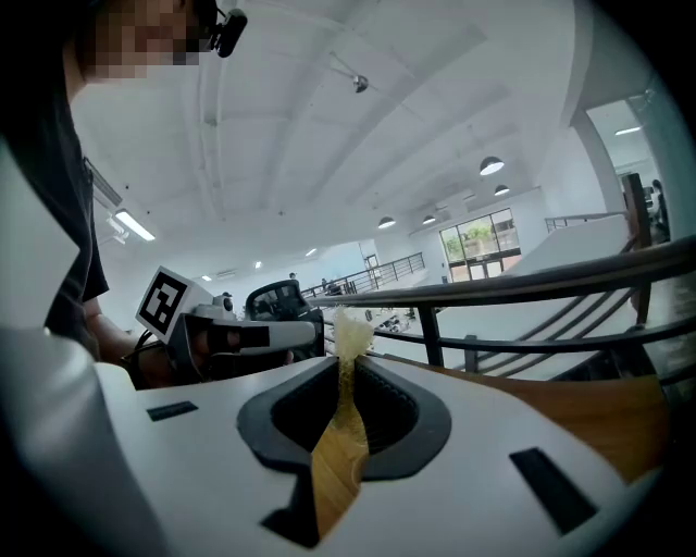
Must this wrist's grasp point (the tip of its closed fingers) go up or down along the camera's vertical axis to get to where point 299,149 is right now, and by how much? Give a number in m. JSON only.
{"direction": "up", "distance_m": 2.482}

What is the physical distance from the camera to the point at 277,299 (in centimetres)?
70.0

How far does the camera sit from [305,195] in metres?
4.159

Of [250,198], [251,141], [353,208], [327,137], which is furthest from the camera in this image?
[353,208]

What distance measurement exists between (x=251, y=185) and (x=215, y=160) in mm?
1200

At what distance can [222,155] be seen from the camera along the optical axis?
189.1 cm

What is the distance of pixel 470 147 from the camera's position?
2934mm

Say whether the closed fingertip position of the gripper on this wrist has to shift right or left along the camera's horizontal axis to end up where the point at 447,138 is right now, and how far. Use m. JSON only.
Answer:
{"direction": "right", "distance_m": 2.374}

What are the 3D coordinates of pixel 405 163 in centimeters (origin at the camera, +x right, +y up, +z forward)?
(158.1, 302.7, 374.5)

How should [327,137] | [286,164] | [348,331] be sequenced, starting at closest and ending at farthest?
1. [348,331]
2. [327,137]
3. [286,164]

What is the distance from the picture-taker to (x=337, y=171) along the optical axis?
3.613 metres

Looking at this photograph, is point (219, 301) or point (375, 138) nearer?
point (219, 301)

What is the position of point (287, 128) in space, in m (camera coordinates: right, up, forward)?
(-0.949, 2.387, 2.022)

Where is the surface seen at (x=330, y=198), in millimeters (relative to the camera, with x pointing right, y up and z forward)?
(-497, 2379, 4706)

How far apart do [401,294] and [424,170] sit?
515.5 centimetres

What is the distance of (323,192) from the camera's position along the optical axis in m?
4.286

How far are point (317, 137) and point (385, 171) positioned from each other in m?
2.270

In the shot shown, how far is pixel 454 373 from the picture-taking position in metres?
0.442

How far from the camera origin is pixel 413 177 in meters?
4.478

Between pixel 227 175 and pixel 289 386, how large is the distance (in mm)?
3775

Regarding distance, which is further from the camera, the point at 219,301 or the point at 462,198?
the point at 462,198

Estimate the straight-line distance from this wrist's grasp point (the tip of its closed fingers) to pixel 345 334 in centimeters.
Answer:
1.4

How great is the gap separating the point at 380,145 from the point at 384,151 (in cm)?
26.9

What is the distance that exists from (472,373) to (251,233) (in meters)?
4.889

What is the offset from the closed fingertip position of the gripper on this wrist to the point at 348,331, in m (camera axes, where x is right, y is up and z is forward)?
(0.009, 0.015, 0.004)

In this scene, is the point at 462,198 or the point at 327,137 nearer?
the point at 327,137

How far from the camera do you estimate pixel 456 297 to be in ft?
1.564
